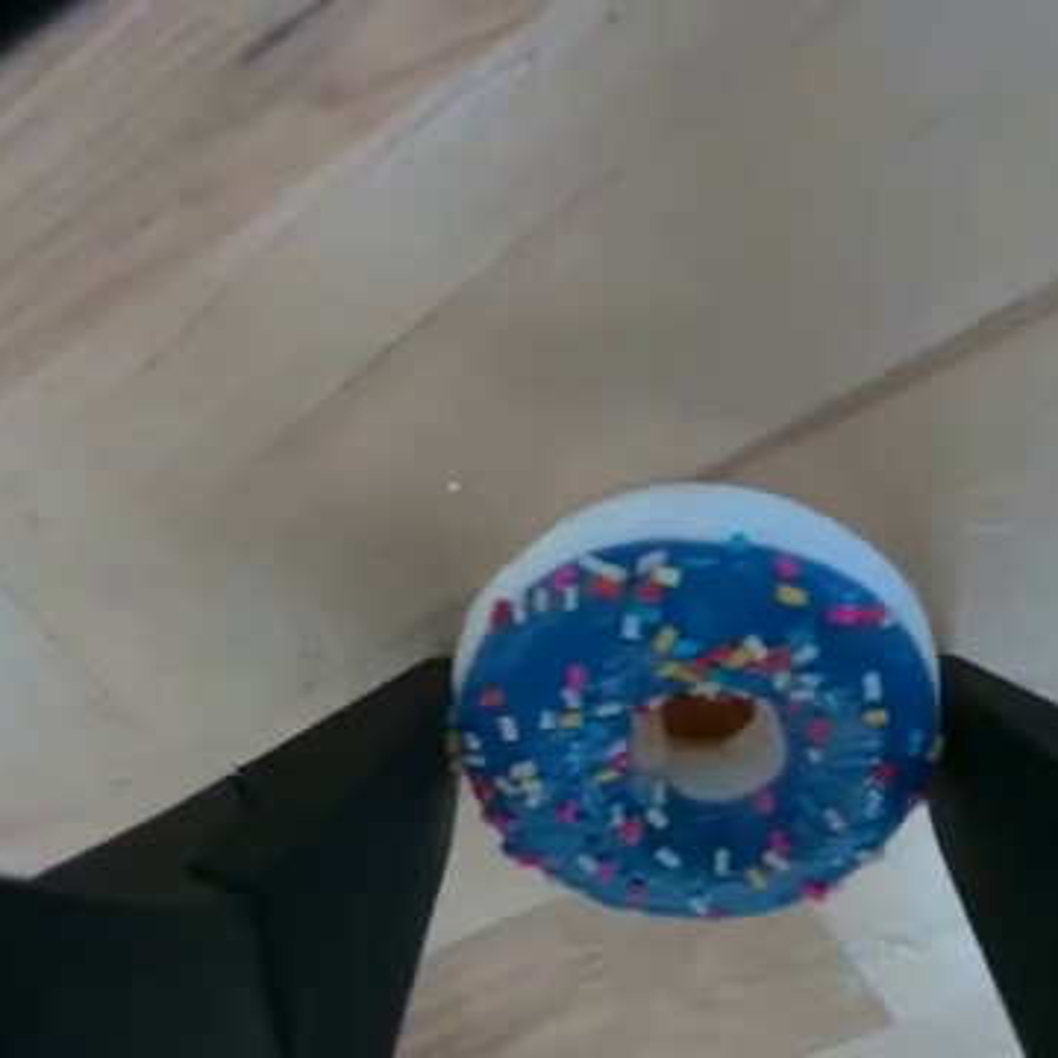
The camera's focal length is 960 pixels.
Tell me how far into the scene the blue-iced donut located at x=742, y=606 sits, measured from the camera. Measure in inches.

3.4 inches.

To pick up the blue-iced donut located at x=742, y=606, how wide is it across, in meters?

0.046 meters.

